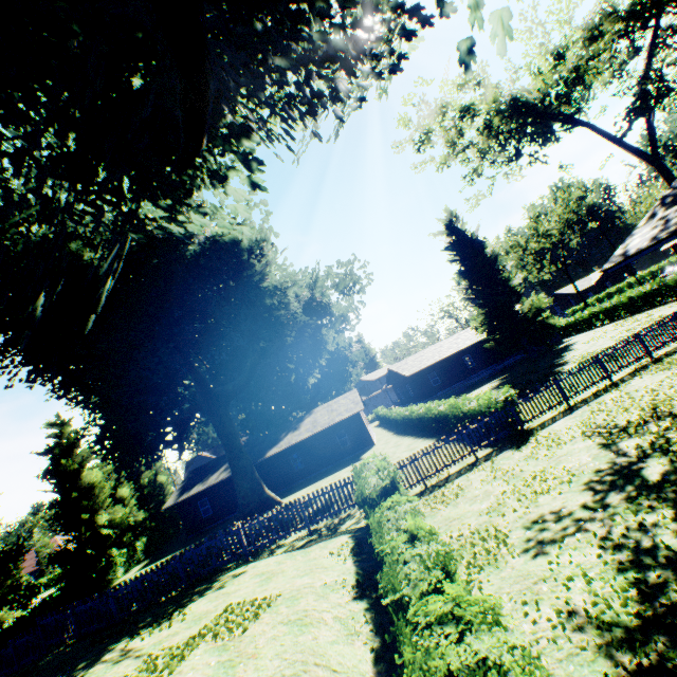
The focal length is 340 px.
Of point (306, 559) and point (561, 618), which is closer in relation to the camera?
point (561, 618)

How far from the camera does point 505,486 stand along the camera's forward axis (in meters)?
10.5

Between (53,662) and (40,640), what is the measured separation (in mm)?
6346

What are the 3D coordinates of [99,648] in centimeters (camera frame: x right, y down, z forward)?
(-642, 836, 911)

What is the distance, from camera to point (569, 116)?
2012 centimetres

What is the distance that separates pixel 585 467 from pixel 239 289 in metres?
18.9

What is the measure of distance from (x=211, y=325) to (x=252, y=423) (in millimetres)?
33993

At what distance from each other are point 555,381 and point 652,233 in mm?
10793

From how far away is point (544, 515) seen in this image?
8.02 metres

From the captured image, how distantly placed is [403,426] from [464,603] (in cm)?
2855

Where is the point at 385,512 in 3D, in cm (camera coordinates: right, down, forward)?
(112, 416, 809)

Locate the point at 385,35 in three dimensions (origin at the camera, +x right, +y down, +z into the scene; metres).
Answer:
(1.46, -9.41, 10.52)

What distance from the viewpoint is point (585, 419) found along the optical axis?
499 inches

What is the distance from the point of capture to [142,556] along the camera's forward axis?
108 ft

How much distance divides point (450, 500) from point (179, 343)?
17674 millimetres

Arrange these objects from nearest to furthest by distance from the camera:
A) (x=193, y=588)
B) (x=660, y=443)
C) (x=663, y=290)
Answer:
(x=660, y=443) < (x=193, y=588) < (x=663, y=290)

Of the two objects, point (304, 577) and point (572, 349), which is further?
point (572, 349)

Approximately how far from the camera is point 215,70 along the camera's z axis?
3.75 m

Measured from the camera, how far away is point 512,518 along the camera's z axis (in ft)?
28.1

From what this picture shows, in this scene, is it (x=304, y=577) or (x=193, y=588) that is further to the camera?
(x=193, y=588)

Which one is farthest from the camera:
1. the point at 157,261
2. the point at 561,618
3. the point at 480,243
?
the point at 480,243

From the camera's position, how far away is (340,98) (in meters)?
4.67

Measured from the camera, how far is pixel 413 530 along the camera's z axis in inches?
246
